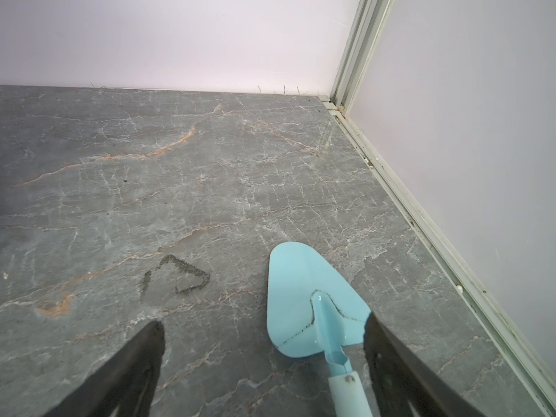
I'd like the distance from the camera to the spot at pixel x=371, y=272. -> It's roughly 21.3 cm from the lens.
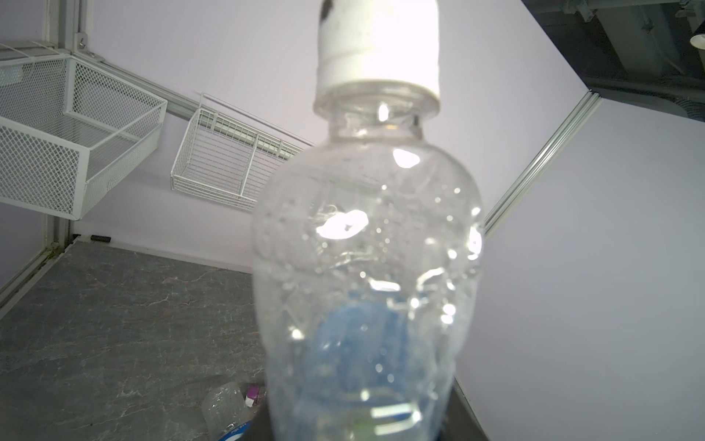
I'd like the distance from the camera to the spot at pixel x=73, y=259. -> It's roughly 55.0 cm from the lens.
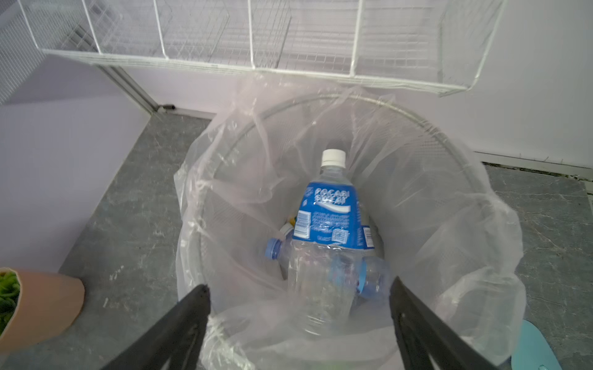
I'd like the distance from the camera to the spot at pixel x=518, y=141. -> It's roughly 44.8 cm from the lens.
